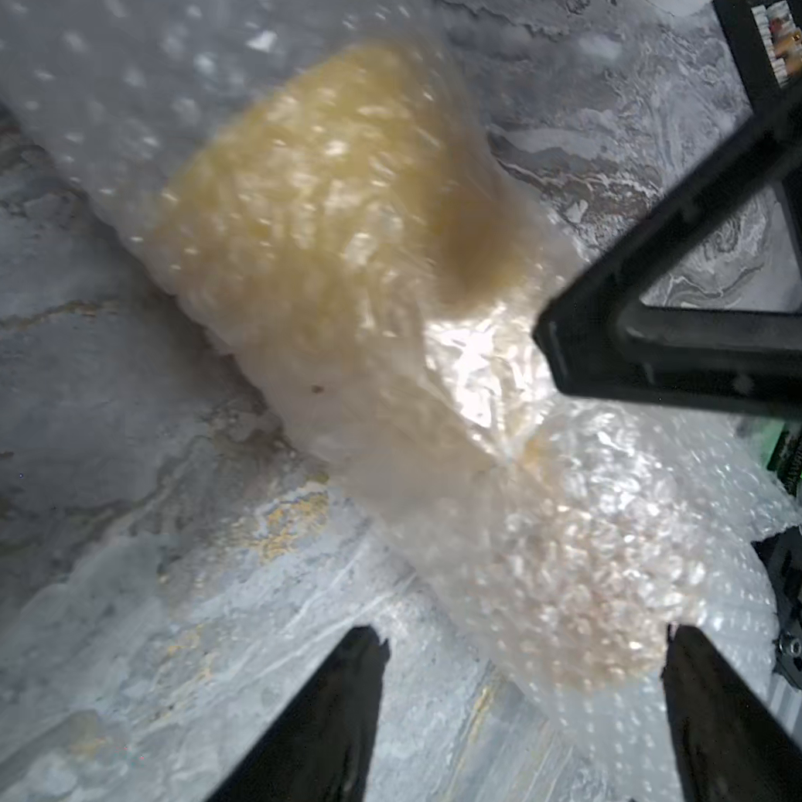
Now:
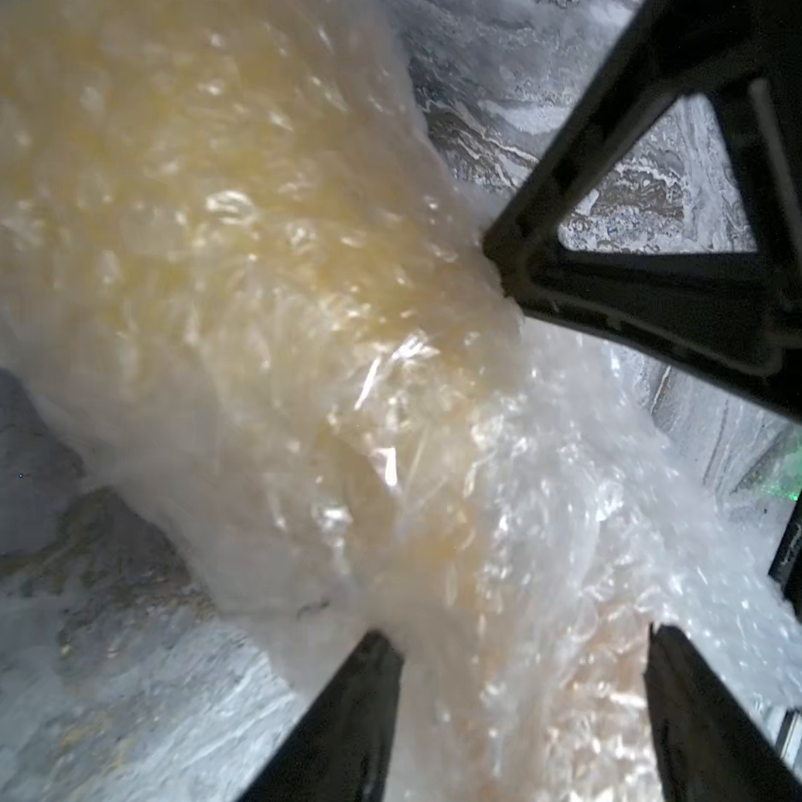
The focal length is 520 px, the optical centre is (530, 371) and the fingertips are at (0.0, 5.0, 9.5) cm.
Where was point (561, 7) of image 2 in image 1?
[554, 40]
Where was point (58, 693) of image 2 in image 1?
[158, 613]
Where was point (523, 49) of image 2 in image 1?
[522, 79]
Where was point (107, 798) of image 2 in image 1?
[199, 700]
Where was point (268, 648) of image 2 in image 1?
[321, 586]
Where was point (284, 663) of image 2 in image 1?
[334, 598]
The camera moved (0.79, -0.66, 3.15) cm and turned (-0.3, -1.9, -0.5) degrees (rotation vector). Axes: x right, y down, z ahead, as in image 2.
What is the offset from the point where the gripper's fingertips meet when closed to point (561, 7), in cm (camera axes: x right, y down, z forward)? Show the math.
Match in image 1: (554, 40)
Lens distortion: small, but non-square pixels can throw off triangulation
Estimated depth ≈ 22.8 cm
Right of the camera ≈ 1.4 cm
Down from the camera ≈ -14.9 cm
Offset = (right, down, depth) - fingertips = (1.4, -14.9, 22.8) - (0.0, 5.0, 9.5) = (1.4, -19.9, 13.3) cm
Between the fingers? no
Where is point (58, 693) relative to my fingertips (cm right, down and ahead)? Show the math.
Match in image 1: (158, 613)
Lens distortion: small
Without the rotation = (158, 613) rotated by (0.3, 1.9, 0.5) degrees = (182, 601)
Shift in x = 182 - 58 = 124 px
Pixels from centre = 182 - 530 = -348 px
Depth = (focal length * move right - pixels from centre * move ahead) / shift = (520 * 0.79 - (-348) * 3.15) / 124 = (410.8 - (-1096.2)) / 124 = 1507 / 124 = 12.2 cm
Right of the camera ≈ -11.1 cm
Down from the camera ≈ 7.1 cm
Offset = (right, down, depth) - fingertips = (-11.1, 7.1, 12.2) - (0.0, 5.0, 9.5) = (-11.1, 2.1, 2.7) cm
Between the fingers? no
